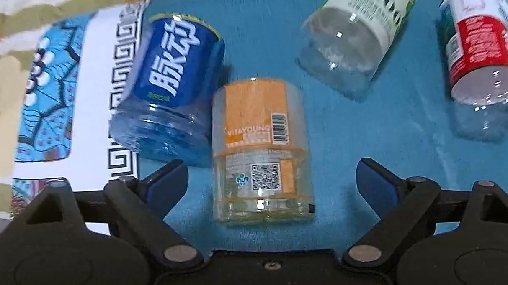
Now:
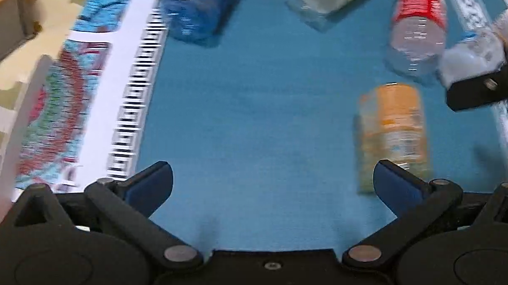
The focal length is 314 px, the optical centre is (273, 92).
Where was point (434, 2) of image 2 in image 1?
[503, 32]
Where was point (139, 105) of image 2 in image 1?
hidden
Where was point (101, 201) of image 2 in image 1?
on the gripper
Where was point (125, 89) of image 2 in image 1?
hidden
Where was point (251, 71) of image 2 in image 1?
hidden
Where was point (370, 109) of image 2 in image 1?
hidden
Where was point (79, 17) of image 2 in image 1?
[20, 139]
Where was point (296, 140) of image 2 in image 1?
hidden
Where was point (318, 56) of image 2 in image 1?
[365, 143]
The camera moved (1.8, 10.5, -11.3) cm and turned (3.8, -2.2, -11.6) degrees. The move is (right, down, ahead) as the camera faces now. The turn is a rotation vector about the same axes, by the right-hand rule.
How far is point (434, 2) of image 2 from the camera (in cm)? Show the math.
In image 1: (503, 32)
Lens distortion: too large to triangulate
Depth by eye ≈ 30.7 cm
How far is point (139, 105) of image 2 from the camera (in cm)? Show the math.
In image 1: hidden, so can't triangulate
Depth by eye ≈ 28.5 cm
